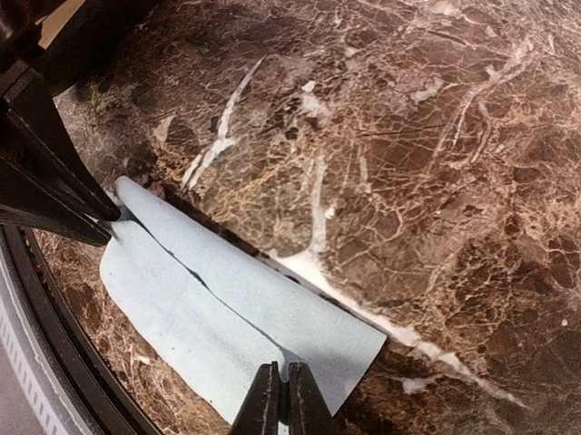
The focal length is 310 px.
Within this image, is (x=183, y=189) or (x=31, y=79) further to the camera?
(x=183, y=189)

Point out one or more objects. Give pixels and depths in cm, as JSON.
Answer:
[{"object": "folded light blue cloth", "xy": [210, 308], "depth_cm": 12.0}]

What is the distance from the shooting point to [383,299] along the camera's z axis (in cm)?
10.0

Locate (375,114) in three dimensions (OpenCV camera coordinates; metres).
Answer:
(0.036, -0.040, 0.112)

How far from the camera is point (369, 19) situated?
0.390ft

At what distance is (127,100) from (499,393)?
236 millimetres

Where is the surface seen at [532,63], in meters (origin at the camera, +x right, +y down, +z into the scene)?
(0.105, -0.065, 0.090)

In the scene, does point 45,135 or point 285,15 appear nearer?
point 45,135

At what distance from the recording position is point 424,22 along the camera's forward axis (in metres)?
0.11

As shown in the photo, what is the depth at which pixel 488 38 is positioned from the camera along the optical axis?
98 mm

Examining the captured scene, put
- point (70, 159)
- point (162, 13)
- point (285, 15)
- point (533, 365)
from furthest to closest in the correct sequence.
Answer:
point (162, 13), point (285, 15), point (70, 159), point (533, 365)

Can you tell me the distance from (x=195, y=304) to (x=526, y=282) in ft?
0.42

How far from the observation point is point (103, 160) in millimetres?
166

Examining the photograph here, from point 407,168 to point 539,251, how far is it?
0.06m

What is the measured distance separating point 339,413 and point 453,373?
0.04 meters

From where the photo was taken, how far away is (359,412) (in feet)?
0.31

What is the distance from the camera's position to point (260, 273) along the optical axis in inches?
4.46

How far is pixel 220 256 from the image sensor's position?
0.12 m
